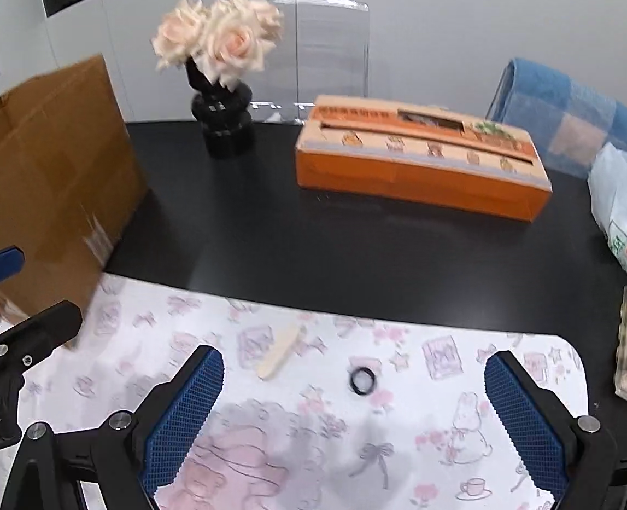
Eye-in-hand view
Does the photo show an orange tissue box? Yes.
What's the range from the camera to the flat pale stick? ~322 mm.
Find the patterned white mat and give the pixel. 406,469
